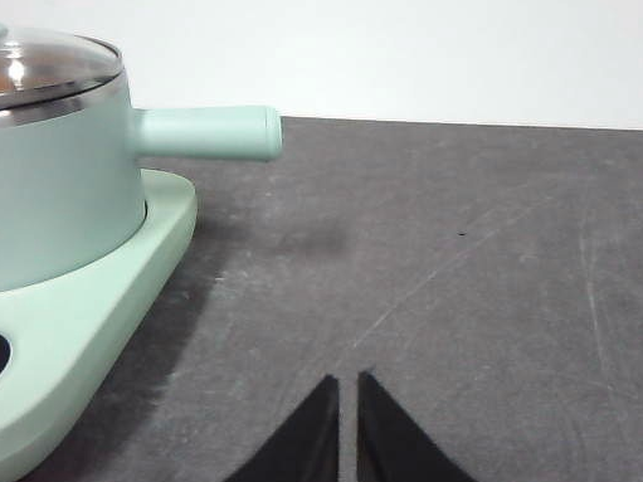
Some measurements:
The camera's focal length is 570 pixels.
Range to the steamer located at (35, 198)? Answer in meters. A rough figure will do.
Around 0.27 m.
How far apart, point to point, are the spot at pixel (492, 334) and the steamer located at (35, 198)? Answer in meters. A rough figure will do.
About 0.26 m apart.
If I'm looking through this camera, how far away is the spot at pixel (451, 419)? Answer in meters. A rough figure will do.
It's about 0.28 m away.
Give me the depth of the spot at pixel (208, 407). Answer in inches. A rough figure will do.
Somewhere near 11 in.
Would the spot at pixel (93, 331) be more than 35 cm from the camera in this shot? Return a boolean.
False
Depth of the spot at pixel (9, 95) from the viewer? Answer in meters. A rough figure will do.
Close to 0.25 m.
